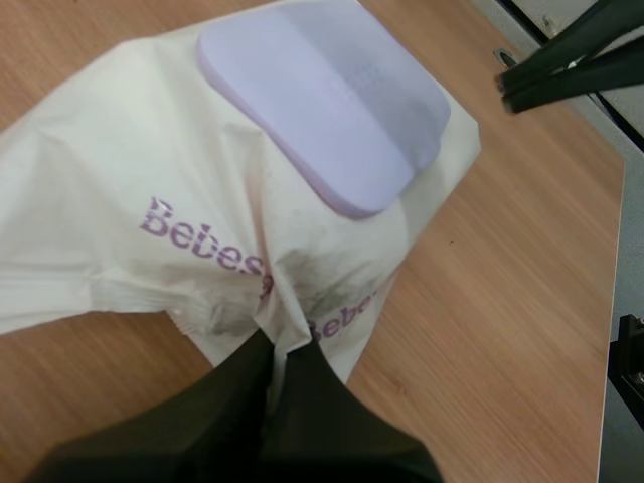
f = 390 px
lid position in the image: (328, 97)
